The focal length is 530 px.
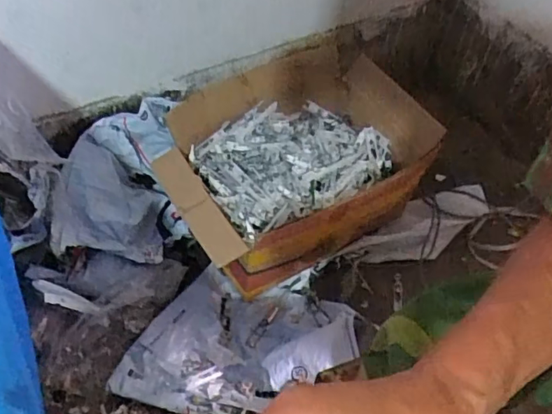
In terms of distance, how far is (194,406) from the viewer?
919 mm

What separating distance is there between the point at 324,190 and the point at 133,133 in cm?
38.2

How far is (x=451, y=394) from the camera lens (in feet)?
0.82

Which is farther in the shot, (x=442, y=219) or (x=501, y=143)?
(x=501, y=143)

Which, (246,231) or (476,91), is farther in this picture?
(476,91)

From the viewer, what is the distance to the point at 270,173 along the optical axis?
1.03 m

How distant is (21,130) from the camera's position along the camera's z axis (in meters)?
0.88

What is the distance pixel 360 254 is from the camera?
1127mm

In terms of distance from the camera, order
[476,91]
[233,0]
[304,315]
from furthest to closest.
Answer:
[476,91] → [233,0] → [304,315]

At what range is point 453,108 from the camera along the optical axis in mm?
1463

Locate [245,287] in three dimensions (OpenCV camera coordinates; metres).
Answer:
(-0.062, 0.160, 1.065)

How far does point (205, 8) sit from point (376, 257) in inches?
25.07

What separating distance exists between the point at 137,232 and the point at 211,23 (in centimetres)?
50.5

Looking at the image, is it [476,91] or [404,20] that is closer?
[404,20]

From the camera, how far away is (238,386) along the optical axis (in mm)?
950

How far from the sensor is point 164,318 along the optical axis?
102.5 centimetres

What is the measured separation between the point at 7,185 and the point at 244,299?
18.92 inches

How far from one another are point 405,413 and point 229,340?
2.628ft

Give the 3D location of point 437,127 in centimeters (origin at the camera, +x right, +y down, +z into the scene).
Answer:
(34.2, -16.8, 113.0)

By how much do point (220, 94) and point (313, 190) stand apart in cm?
27.5

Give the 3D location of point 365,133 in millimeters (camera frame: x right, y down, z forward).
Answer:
(188, -153, 1117)

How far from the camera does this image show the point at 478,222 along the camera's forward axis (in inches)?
45.19

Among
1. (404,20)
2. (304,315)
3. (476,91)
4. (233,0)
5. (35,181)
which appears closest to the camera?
(35,181)
